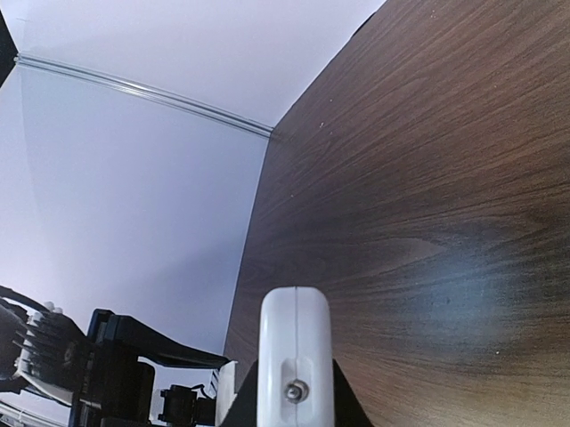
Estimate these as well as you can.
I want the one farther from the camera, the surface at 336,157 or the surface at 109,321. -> The surface at 336,157
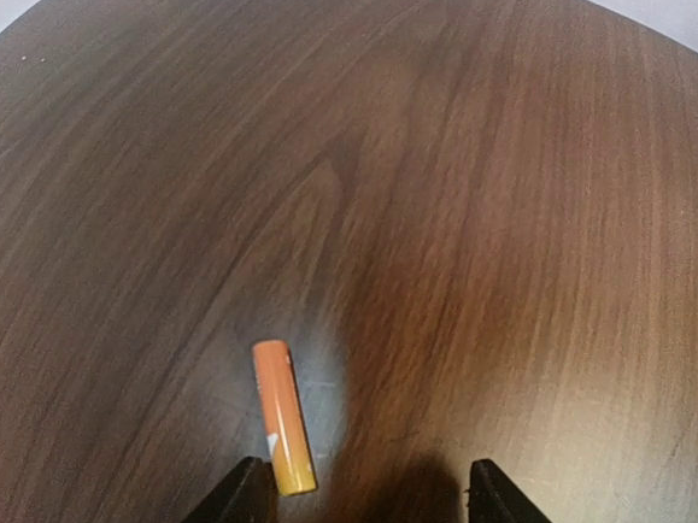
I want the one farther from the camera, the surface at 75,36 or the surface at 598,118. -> The surface at 75,36
